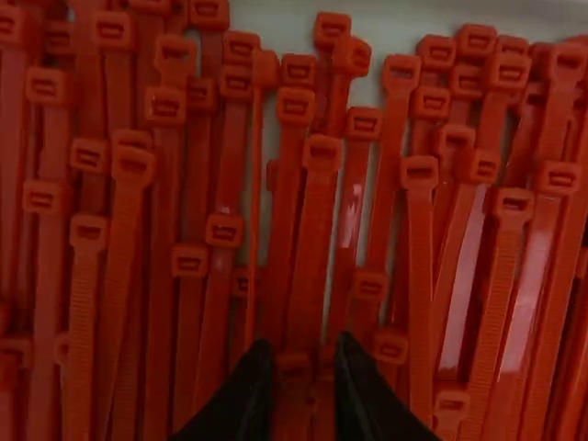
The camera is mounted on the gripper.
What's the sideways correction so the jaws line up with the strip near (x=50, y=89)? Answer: Roughly 6.0 cm to the left for the strip near (x=50, y=89).
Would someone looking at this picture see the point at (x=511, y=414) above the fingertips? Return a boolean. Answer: False.
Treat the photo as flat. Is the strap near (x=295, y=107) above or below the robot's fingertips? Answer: In the photo, the strap near (x=295, y=107) is above the robot's fingertips.
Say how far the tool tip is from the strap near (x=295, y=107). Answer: That's about 6.5 cm.
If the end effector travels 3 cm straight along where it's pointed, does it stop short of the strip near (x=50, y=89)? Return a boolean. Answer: False
